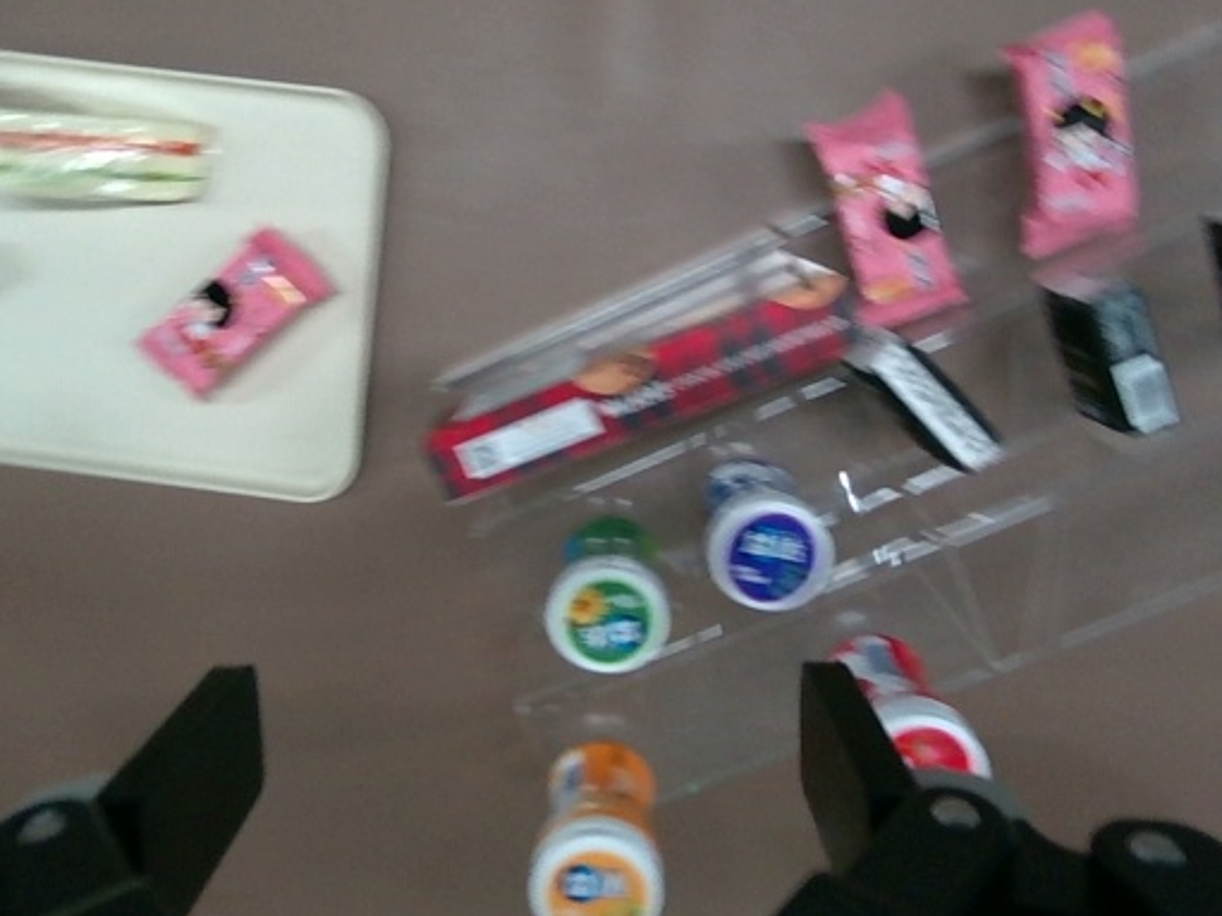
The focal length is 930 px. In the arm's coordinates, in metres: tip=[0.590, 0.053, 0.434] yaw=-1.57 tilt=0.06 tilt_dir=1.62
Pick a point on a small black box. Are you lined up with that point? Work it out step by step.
Small black box: pixel (1103, 331)
Going straight down, the gripper lands at: (616, 374)
Offset right in the image ≈ 0.235 m
Offset up in the image ≈ 0.022 m
Image right, in the arm's axes = (cos(yaw), sin(yaw)) = (cos(-1.57), sin(-1.57)) = (0.001, -1.000)
Image up, in the arm's axes = (-sin(yaw), cos(yaw)) = (1.000, 0.001)
Move = offset right × image right + offset up × image up = 0.235 × (0.001, -1.000) + 0.022 × (1.000, 0.001) = (0.022, -0.235) m
New position = tip + move = (0.590, 0.053) + (0.022, -0.235) = (0.612, -0.182) m
Distance to move = √(0.022² + (-0.235)²) = 0.236 m
Lined up (within 0.02 m)? 0.236 ≥ 0.02, so no
